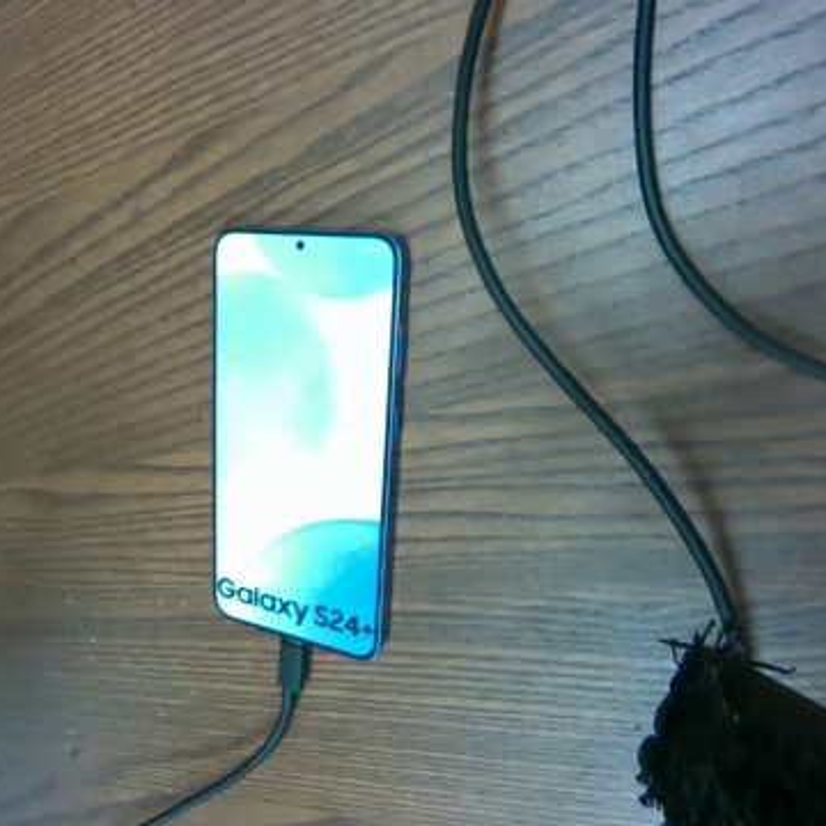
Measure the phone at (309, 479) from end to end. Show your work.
Real size ≈ 15.8 cm
Edges: (309, 230), (309, 643)
Size in pixels = 643 − 230 = 413 px
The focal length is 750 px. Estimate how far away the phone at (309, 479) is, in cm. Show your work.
Distance from the camera = focal length × real size / size in pixels = 750 × 15.8 / 413 = 28.7 cm
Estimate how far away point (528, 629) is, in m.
0.260
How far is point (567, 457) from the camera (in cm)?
24.2
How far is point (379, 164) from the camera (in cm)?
25.2
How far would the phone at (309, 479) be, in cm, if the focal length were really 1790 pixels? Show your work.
Distance from the camera = focal length × real size / size in pixels = 1790 × 15.8 / 413 = 68.5 cm
